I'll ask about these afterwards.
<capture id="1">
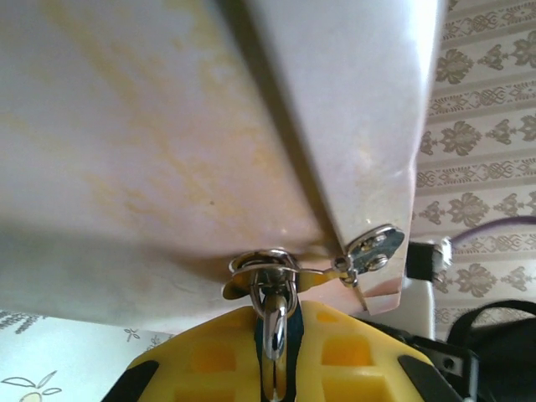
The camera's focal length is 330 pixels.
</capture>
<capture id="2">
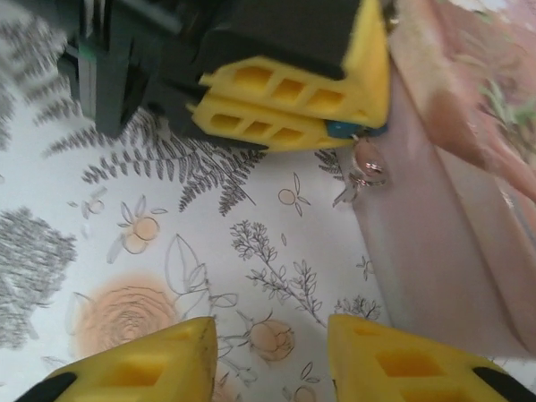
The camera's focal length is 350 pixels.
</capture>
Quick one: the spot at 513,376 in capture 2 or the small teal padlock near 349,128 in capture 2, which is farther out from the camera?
spot at 513,376 in capture 2

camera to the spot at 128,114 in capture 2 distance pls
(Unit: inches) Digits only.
4.8

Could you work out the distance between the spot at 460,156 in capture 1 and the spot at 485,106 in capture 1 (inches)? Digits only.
4.0

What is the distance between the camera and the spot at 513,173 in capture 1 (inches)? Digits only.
24.0

